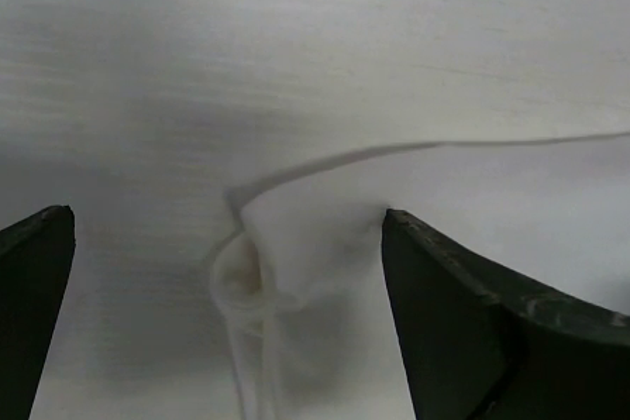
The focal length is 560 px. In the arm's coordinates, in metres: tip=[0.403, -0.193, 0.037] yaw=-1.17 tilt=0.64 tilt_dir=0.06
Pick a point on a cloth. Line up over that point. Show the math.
Cloth: at (601, 217)
Going straight down, the gripper lands at: (213, 199)
Error right in the image: about 0.129 m
Error up in the image: about -0.013 m
Image right, in the arm's axes = (cos(yaw), sin(yaw)) = (cos(-1.17), sin(-1.17)) = (0.390, -0.921)
Image up, in the arm's axes = (-sin(yaw), cos(yaw)) = (0.921, 0.390)
Move = error right * image right + error up * image up = 0.129 * (0.390, -0.921) + (-0.013) * (0.921, 0.390) = (0.038, -0.124) m
Goal = tip + move = (0.403, -0.193) + (0.038, -0.124) = (0.441, -0.317) m
Distance to move = sqrt(0.038^2 + (-0.124)^2) = 0.130 m
Already lined up (within 0.02 m)? 0.130 >= 0.02, so no
